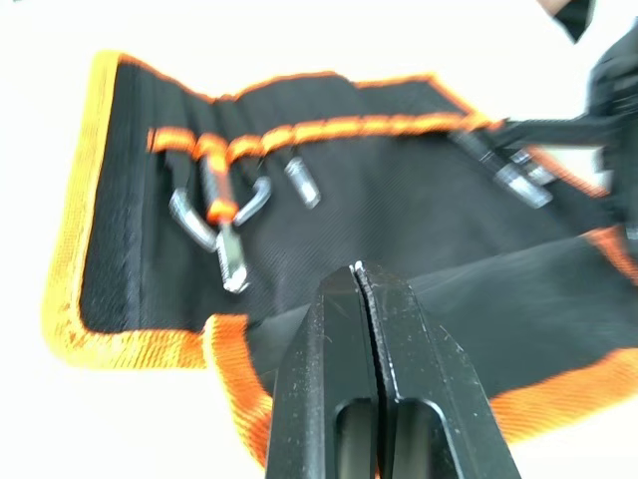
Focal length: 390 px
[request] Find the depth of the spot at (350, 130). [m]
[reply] 0.184m
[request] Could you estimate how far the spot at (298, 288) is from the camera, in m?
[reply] 0.126m
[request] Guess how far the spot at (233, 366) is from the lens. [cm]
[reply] 9.9cm
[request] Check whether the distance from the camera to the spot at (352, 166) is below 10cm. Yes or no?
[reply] no
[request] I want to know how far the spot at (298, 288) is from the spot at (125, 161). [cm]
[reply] 8.3cm
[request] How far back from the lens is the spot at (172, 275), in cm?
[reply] 12.0cm
